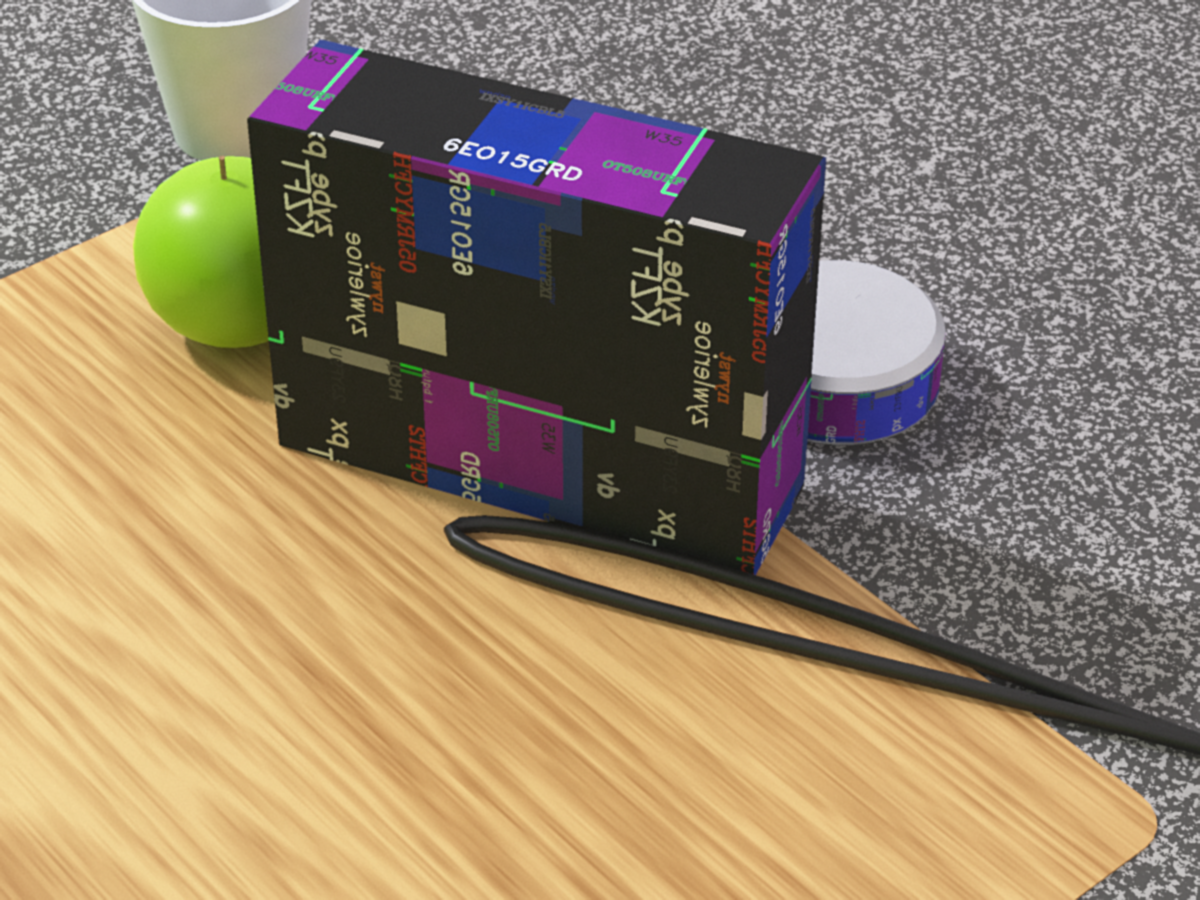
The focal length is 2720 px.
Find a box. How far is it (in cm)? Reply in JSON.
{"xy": [539, 300], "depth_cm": 98.2}
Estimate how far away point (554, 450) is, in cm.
102.6
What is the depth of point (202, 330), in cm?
110.2
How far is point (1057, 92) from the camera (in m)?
1.283
